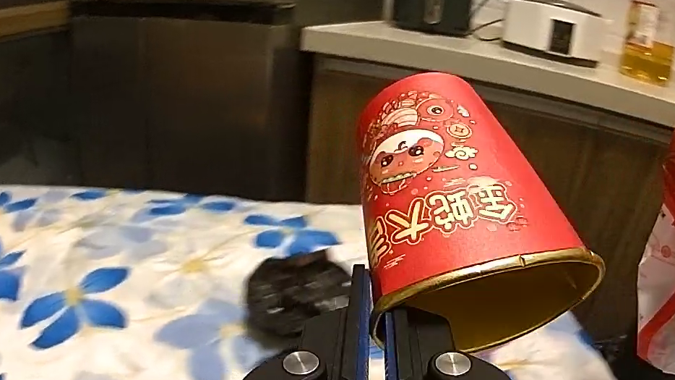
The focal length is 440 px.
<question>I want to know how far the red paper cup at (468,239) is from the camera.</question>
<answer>About 10.3 cm.</answer>
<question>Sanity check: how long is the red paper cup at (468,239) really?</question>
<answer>That's around 9.5 cm.</answer>
